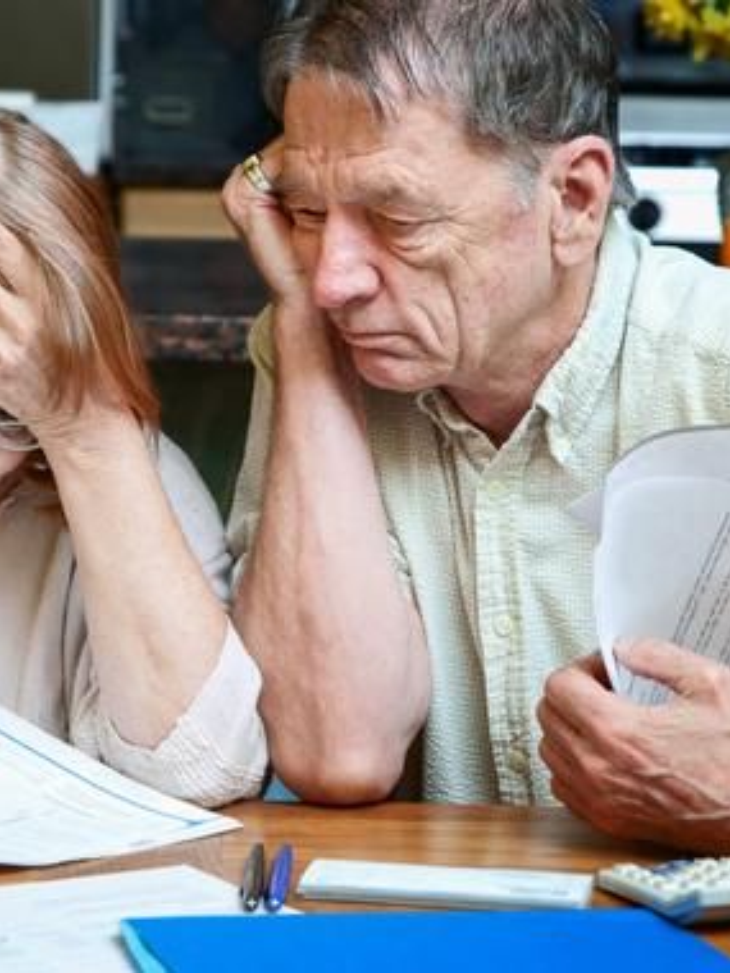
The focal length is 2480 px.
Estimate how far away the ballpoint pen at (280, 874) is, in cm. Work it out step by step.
Edge pixels: (287, 843), (273, 913)
Real span across the view: about 4.2 cm
Span in pixels = sqrt((287 - 273)^2 + (913 - 843)^2) = 71 px
Depth = focal length * real span / span in pixels = 2480 * 4.2 / 71 = 146.7 cm
